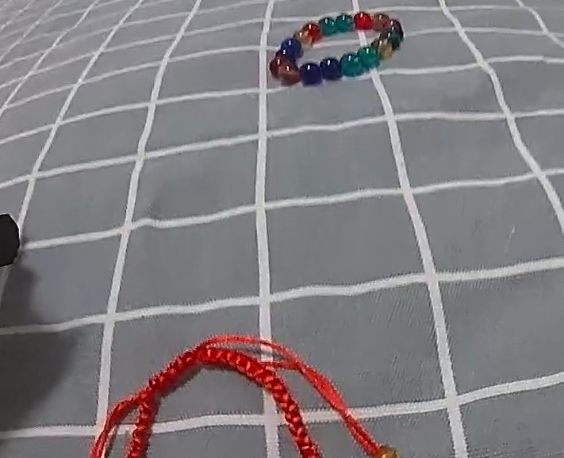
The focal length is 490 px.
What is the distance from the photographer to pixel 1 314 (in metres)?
0.152

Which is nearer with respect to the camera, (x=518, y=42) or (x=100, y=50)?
(x=518, y=42)

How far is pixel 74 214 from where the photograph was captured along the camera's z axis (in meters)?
0.176

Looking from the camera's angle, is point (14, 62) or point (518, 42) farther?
point (14, 62)

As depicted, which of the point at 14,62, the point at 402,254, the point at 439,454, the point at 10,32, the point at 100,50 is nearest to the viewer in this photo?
the point at 439,454

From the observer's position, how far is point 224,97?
0.691 ft

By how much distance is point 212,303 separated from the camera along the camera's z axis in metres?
0.143

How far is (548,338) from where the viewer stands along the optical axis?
0.395ft

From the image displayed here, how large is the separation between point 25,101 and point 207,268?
0.176 metres

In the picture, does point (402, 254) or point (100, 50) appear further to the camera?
point (100, 50)

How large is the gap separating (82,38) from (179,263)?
22.5 cm

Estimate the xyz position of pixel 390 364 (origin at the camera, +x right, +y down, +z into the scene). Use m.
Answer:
(0.029, 0.036, 0.124)

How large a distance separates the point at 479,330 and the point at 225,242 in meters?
0.083

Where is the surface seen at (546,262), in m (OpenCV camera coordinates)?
(0.081, 0.007, 0.135)

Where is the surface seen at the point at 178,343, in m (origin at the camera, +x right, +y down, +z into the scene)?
(-0.030, 0.032, 0.136)

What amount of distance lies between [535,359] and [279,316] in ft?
0.242

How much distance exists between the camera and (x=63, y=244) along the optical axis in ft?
0.549

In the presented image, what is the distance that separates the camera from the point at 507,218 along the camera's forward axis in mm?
148

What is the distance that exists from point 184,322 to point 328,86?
0.121 meters

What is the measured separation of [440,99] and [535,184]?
0.182 feet

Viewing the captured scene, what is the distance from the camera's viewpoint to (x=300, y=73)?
0.210m

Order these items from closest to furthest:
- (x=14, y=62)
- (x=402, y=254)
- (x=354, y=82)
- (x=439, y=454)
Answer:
(x=439, y=454)
(x=402, y=254)
(x=354, y=82)
(x=14, y=62)

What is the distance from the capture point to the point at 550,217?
0.145 metres
